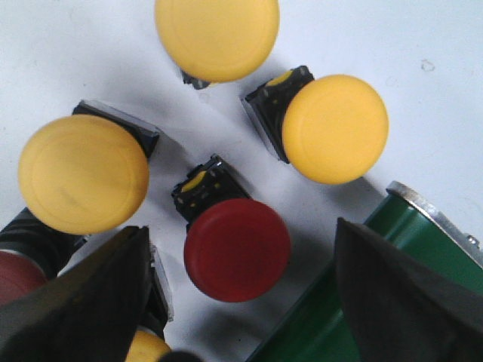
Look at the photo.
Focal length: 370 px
If one person said the yellow button at 336,122 is left of the red button at 237,246 and another said the red button at 237,246 is left of the yellow button at 336,122, which claim would be wrong, the second claim or the first claim? the first claim
Counting pixel columns from the left edge, does the yellow button at 336,122 sit in a higher-numbered column than the red button at 237,246? yes
